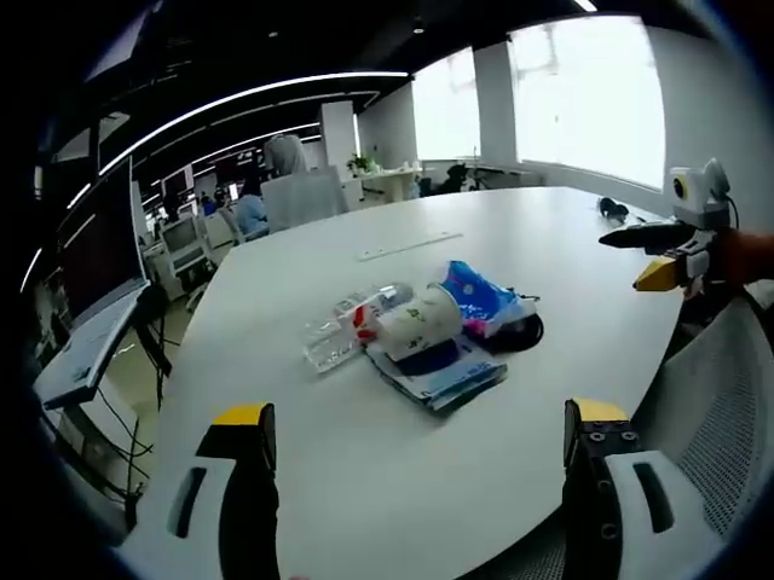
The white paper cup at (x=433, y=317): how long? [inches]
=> The span of the white paper cup at (x=433, y=317) along its longest direction is 3.6 inches.
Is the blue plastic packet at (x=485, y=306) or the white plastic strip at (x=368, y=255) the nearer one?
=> Between the blue plastic packet at (x=485, y=306) and the white plastic strip at (x=368, y=255), the one that comes first in depth is the blue plastic packet.
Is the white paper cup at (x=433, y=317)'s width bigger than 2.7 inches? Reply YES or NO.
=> NO.
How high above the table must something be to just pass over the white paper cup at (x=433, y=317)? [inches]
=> The top of the white paper cup at (x=433, y=317) is 2.9 inches above the table.
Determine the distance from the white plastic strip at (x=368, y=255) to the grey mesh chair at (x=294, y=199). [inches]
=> Measured point to point, the white plastic strip at (x=368, y=255) and the grey mesh chair at (x=294, y=199) are 34.2 inches apart.
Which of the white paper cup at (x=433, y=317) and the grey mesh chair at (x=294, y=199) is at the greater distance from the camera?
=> Between the white paper cup at (x=433, y=317) and the grey mesh chair at (x=294, y=199), the greater distance from the camera belongs to the grey mesh chair.
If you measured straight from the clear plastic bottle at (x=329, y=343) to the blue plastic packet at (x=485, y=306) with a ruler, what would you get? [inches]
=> distance from the clear plastic bottle at (x=329, y=343) to the blue plastic packet at (x=485, y=306) is roughly 8.2 inches
